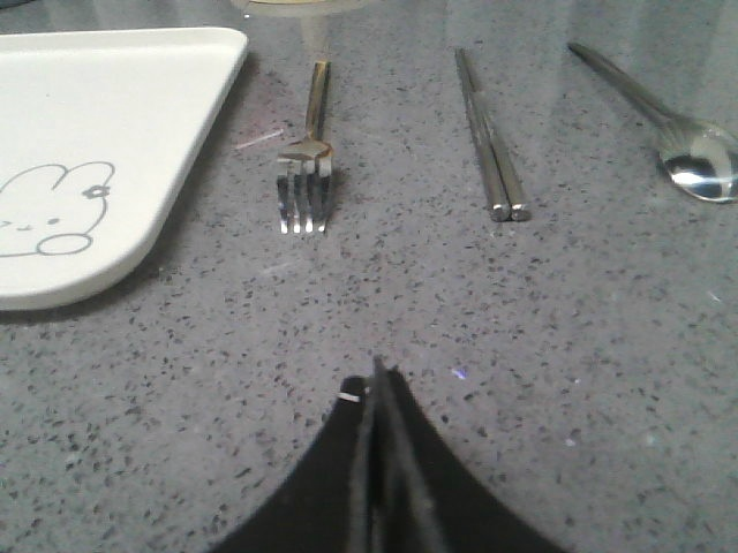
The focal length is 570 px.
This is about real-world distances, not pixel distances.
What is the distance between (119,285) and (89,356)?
33 mm

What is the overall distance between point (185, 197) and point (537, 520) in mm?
184

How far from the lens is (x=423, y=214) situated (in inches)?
8.89

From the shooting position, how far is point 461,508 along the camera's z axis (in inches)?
2.71

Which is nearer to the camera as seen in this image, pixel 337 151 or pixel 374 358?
pixel 374 358

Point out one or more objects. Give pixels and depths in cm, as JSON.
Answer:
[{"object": "fork", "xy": [306, 161], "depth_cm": 22.6}, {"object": "spoon", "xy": [680, 133], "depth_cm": 25.1}]

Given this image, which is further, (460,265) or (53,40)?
(53,40)

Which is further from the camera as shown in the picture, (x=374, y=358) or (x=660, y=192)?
(x=660, y=192)

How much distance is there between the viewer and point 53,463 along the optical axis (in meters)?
0.147

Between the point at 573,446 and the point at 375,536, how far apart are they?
0.067 meters

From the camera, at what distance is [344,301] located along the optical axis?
0.621 feet

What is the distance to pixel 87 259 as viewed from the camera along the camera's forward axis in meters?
0.210

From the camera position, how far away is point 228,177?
255 millimetres

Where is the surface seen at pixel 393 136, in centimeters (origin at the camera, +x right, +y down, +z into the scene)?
(1.4, -6.2, 28.0)

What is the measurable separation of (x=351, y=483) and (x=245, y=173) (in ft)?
0.665

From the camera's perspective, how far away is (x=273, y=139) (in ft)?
0.926

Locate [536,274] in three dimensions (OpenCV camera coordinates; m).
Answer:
(0.059, 0.004, 0.195)

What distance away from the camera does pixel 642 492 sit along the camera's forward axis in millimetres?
134
